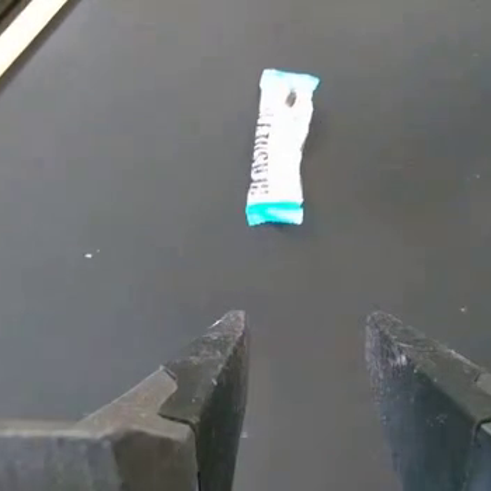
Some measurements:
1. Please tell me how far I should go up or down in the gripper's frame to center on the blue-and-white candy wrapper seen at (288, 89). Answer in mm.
57 up
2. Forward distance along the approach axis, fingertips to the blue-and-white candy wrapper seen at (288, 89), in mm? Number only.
186
